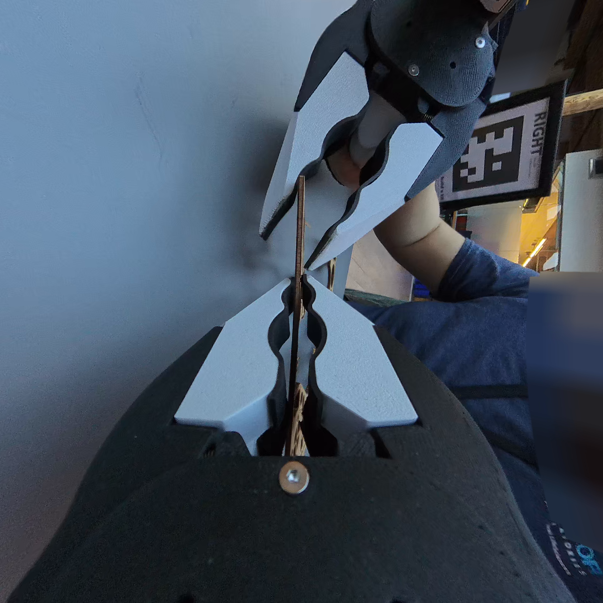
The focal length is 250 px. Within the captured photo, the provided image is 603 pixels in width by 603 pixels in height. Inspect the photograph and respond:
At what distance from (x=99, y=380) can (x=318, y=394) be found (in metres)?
0.10

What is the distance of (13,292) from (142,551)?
0.09 metres

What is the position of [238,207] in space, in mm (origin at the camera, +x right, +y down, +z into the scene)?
(-40, -60, 162)

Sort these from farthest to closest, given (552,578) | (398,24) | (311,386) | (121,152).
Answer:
(398,24)
(121,152)
(311,386)
(552,578)

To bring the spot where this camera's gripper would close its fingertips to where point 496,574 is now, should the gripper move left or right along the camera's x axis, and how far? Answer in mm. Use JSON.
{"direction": "right", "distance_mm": 30}

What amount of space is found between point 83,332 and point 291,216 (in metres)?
0.16

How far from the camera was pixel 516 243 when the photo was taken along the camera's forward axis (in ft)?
15.51

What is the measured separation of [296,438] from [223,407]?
9.1 cm

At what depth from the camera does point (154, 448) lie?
5.9 cm

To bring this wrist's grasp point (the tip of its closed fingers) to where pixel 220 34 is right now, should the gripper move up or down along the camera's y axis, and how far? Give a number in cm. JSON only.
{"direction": "up", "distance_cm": 13.1}

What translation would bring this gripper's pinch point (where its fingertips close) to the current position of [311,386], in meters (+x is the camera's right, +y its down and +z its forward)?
(0.003, 0.039, -0.078)

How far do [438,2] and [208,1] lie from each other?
11.8 centimetres

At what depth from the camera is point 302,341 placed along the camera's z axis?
0.817ft

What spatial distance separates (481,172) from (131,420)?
3.061ft

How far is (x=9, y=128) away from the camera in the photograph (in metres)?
0.08

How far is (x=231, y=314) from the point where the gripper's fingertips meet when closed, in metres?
0.05

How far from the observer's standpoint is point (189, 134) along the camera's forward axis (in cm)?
12.9

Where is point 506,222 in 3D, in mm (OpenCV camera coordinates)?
(3778, -1464, 4671)

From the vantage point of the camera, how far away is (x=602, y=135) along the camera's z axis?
475.4 cm

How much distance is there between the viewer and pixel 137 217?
0.367ft

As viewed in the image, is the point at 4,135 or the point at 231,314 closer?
the point at 4,135

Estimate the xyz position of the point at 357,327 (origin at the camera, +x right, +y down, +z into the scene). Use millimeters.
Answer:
(21, 10, 95)

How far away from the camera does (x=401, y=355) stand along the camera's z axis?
8.3 cm

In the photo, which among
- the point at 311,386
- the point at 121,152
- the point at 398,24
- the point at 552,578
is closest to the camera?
the point at 552,578

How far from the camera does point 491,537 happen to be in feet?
0.14

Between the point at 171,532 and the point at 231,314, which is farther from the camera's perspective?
the point at 231,314

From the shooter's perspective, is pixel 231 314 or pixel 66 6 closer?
pixel 66 6
